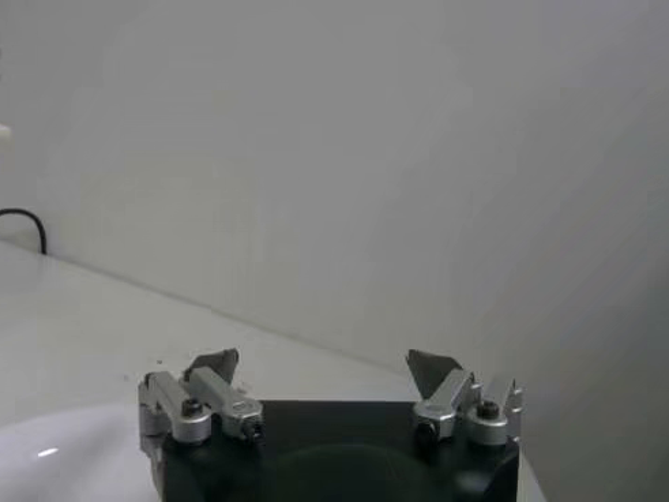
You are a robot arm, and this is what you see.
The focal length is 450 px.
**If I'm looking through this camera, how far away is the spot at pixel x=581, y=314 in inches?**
about 20 inches

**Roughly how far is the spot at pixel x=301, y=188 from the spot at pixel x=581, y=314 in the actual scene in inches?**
about 13 inches

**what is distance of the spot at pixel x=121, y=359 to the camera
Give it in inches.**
about 15 inches

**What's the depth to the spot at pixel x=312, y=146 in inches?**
about 20 inches

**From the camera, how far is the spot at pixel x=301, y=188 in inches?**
about 21 inches

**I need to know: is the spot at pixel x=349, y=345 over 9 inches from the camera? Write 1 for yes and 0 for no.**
1

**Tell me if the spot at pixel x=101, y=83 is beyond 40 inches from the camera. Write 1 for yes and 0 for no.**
0

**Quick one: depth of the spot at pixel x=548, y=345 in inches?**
about 20 inches

